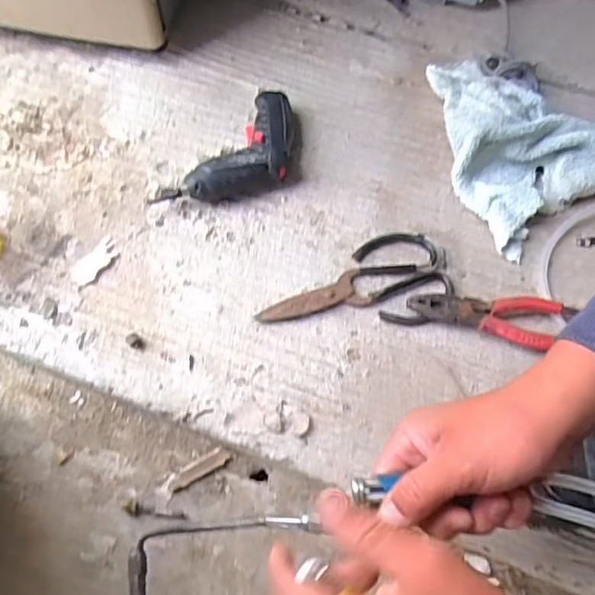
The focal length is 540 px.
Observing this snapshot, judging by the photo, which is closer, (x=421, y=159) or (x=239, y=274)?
(x=239, y=274)

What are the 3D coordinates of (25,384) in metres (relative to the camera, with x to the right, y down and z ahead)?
(-0.269, 0.086, 0.537)

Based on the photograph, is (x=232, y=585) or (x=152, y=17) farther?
(x=152, y=17)

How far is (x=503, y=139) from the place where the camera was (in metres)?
0.609

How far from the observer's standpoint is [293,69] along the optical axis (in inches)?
28.52

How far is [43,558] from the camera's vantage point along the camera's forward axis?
469 millimetres

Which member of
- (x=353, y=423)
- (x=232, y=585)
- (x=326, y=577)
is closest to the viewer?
(x=326, y=577)

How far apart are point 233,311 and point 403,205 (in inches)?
9.26

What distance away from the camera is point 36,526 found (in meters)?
0.480

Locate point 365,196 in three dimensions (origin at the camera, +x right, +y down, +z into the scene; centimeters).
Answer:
(7.9, -11.8, 63.2)

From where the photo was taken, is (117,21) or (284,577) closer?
(284,577)

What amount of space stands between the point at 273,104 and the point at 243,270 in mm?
211

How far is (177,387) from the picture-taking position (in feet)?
1.705

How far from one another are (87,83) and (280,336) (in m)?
0.426

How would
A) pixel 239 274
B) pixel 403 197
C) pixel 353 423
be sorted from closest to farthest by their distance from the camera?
pixel 353 423
pixel 239 274
pixel 403 197

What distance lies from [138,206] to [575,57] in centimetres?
61.4

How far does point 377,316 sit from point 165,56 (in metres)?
0.449

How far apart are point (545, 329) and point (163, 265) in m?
0.405

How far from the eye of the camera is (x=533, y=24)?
75.8 cm

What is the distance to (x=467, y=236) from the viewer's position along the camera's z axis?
2.017ft

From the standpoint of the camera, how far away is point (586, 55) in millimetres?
740

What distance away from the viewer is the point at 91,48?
0.704 m

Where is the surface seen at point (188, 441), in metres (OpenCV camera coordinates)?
(-0.104, 0.137, 0.517)
